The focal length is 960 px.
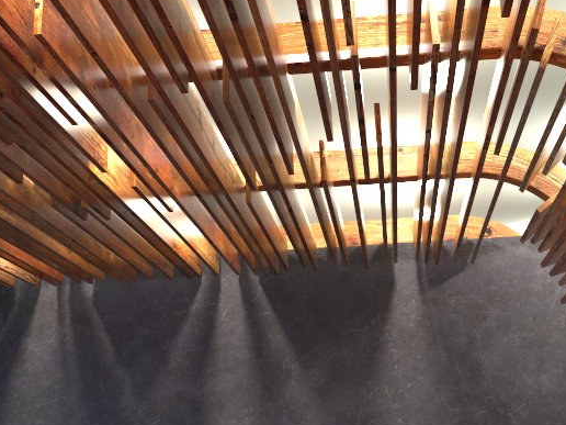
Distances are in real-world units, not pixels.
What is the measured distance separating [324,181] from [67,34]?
1757 millimetres

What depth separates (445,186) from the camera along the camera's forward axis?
4.97 meters

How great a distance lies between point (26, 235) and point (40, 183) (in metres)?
1.09

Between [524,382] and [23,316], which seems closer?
[524,382]

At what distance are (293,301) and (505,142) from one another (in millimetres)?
1834

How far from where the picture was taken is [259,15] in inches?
113

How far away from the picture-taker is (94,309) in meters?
6.95

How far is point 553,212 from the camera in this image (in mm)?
4701

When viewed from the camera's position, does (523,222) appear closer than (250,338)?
No

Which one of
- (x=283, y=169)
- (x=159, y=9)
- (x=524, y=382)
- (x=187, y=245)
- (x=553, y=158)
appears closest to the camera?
(x=159, y=9)

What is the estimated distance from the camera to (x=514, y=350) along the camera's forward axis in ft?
21.5

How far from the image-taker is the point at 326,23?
9.60ft

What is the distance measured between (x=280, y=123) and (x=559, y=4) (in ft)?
4.69

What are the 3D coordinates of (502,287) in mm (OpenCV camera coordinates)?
(1510, 506, 6664)

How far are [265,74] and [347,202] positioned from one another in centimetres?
401

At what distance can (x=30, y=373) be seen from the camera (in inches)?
271

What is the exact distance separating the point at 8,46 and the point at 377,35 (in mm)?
1399

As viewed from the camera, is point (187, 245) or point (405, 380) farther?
point (405, 380)

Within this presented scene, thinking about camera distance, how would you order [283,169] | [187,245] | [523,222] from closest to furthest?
[283,169] → [187,245] → [523,222]

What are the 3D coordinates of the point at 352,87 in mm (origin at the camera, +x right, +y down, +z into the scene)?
(380, -681, 5196)

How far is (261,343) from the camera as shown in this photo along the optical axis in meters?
6.76

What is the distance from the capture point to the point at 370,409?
6.57 m

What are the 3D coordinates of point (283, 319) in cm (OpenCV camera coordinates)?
(0, 73, 678)
